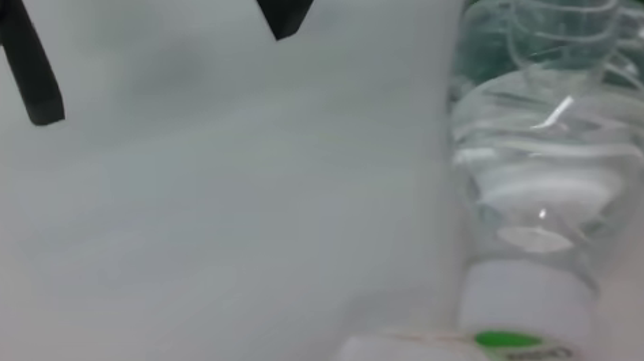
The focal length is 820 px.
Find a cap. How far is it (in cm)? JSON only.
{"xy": [526, 310], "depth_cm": 20.1}
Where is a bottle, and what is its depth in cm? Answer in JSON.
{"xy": [556, 86], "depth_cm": 22.6}
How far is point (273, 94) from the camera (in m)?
0.310
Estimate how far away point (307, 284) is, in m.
0.264
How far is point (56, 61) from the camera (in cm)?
34.0
